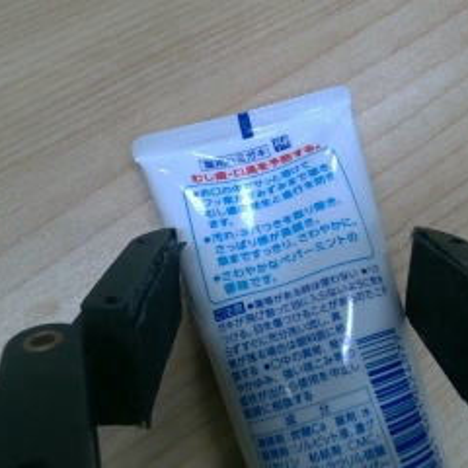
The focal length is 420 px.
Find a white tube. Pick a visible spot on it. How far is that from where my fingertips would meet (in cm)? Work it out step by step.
Where the fingertips would meet: pixel (288, 258), depth ≈ 11.2 cm
White tube: pixel (285, 293), depth ≈ 9.6 cm
Ahead = object depth - fingertip depth = 9.6 - 11.2 = -1.6 cm
Right of the fingertips ≈ -0.2 cm
Down from the fingertips ≈ 0.7 cm
Straight-line distance = √(ahead² + right² + down²) = √((-1.6)² + (-0.2)² + 0.7²) = 1.8 cm
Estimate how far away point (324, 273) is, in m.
0.096
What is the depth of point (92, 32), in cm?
12.2
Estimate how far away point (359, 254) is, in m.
0.098
